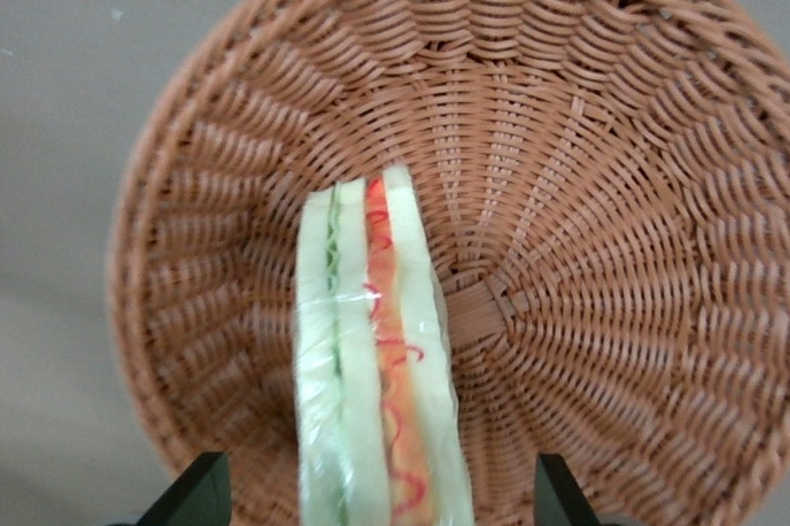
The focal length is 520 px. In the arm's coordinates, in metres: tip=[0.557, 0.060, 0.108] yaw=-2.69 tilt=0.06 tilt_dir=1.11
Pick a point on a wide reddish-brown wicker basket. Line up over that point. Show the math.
Wide reddish-brown wicker basket: at (616, 150)
Spot straight below the gripper: (386, 462)
Offset right in the image ≈ 0.095 m
Offset up in the image ≈ 0.100 m
Image right, in the arm's axes = (cos(yaw), sin(yaw)) = (cos(-2.69), sin(-2.69)) = (-0.900, -0.436)
Image up, in the arm's axes = (-sin(yaw), cos(yaw)) = (0.436, -0.900)
Move = offset right × image right + offset up × image up = 0.095 × (-0.900, -0.436) + 0.100 × (0.436, -0.900) = (-0.042, -0.131) m
Target = tip + move = (0.557, 0.060) + (-0.042, -0.131) = (0.515, -0.071) m
Distance to move = √((-0.042)² + (-0.131)²) = 0.138 m
Lined up already (within 0.02 m)? 0.138 ≥ 0.02, so no
